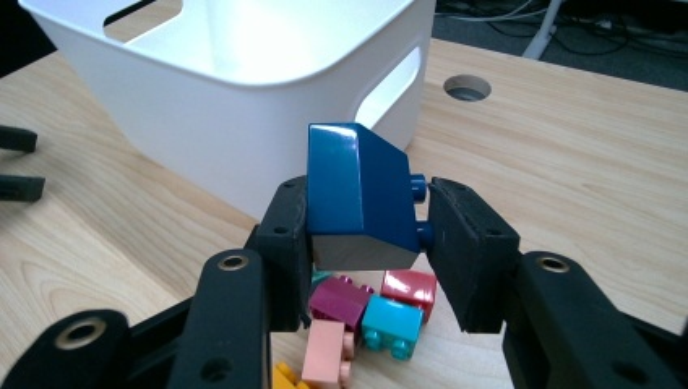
Let's figure out how wide the small teal block located at column 393, row 320 is. Answer in inches. Tell me briefly.
1.2 inches, roughly.
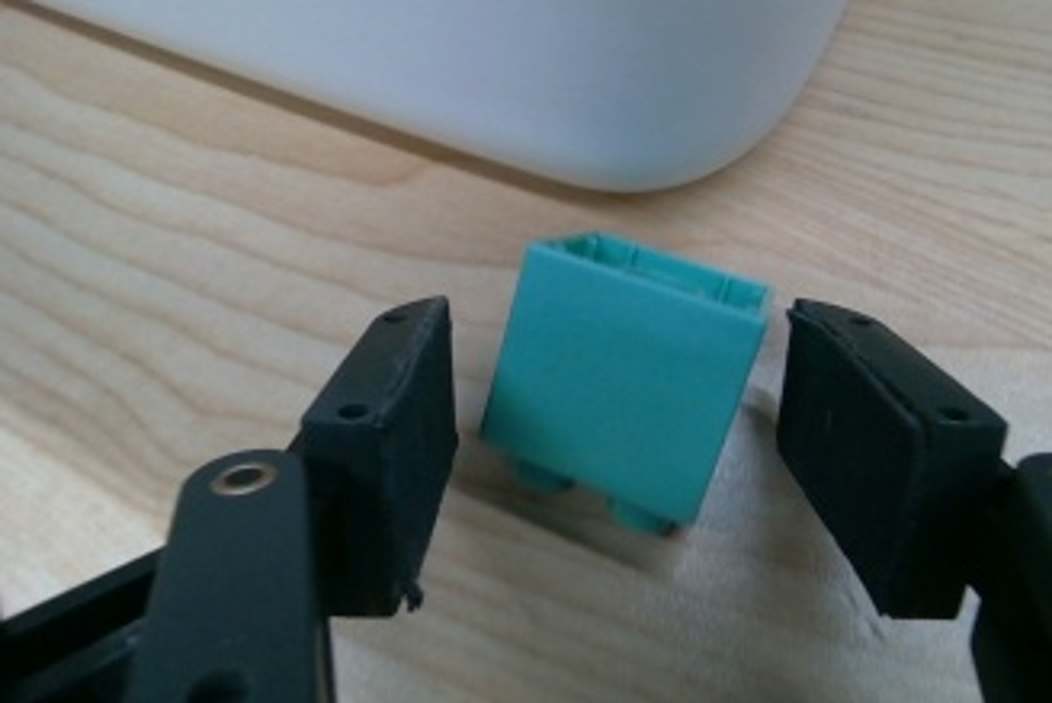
Let's figure out how wide the teal block is. Answer in inches. Tell me briefly.
1.2 inches, roughly.
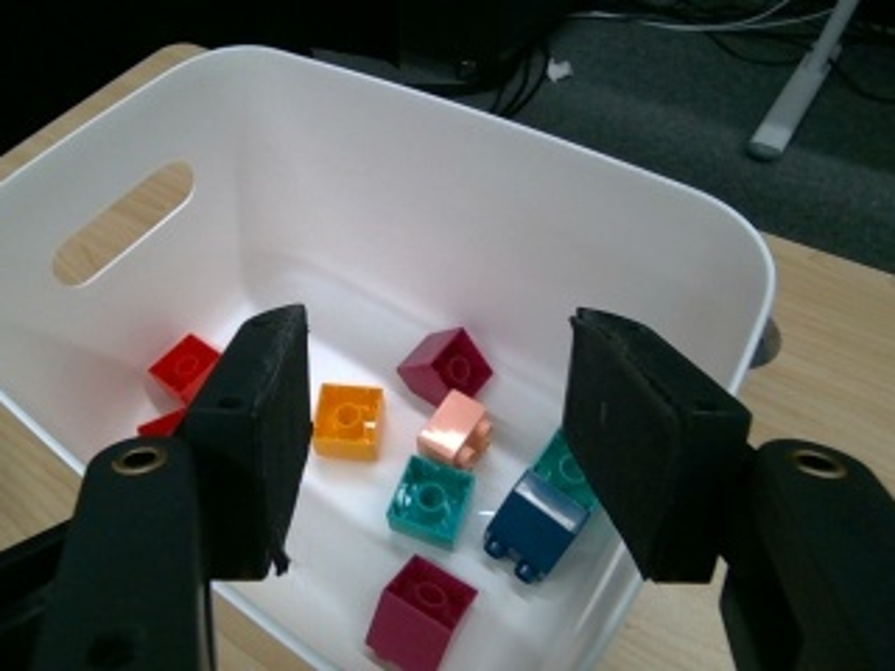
Let's figure out how wide the magenta block located at column 443, row 367 is. Answer in inches. Tell me briefly.
1.6 inches, roughly.
